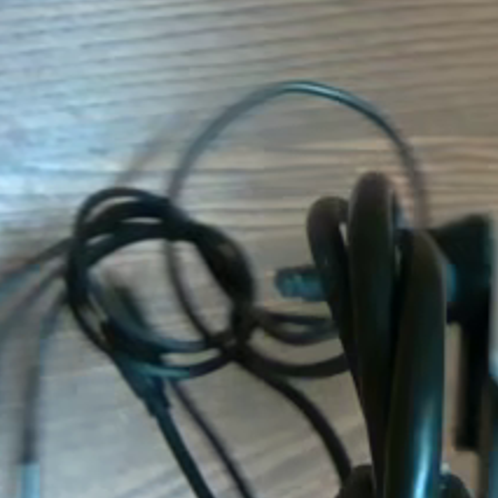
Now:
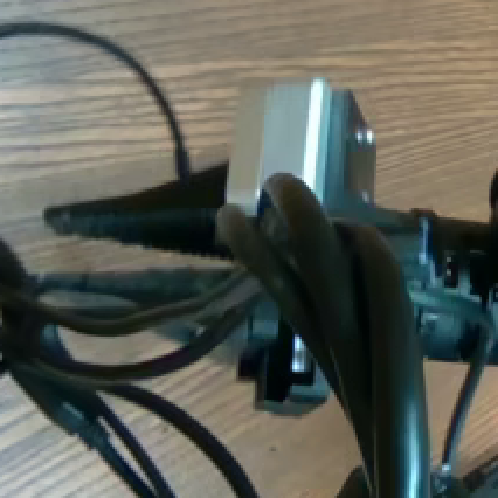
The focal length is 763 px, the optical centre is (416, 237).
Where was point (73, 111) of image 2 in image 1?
[290, 178]
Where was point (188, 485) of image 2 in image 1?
out of view
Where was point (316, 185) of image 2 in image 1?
out of view
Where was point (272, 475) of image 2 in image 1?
out of view
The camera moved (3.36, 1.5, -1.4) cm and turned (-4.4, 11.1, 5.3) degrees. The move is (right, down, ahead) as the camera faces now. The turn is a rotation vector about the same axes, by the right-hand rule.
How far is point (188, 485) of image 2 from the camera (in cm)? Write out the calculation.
Same point in image 1: out of view, so can't triangulate
Estimated depth ≈ 47.7 cm
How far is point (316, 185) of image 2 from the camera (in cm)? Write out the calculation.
Same point in image 1: out of view, so can't triangulate
Estimated depth ≈ 19.9 cm
